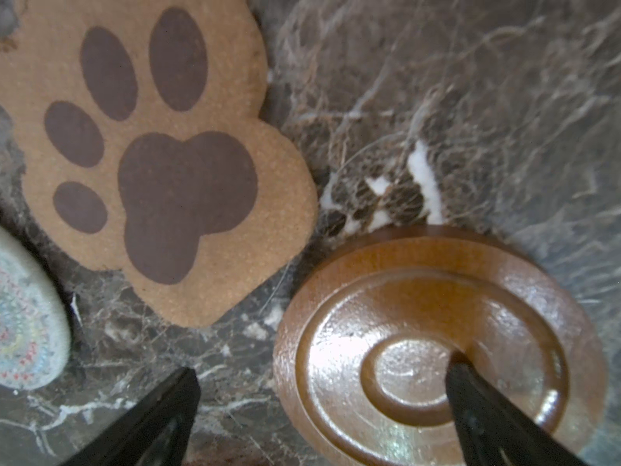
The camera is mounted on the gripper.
Would the hand remain short of the paw coaster at [144, 161] following a 80 mm forward move along its axis? (Y/N) N
Compute the lateral displacement of the brown disc at [354, 322] from the center of the fingertips. Answer in mm. Roughly is fine. Just the number. Use signs: + is right. 12
What move in the plane at right angles to the fingers makes the tool tip face the paw coaster at [144, 161] head-on (mm)? Roughly is fine. Just the number. Use signs: + is right and down. [-61, -67]
Per the end effector's camera, does it need to go up or down to point at the brown disc at [354, 322]? up
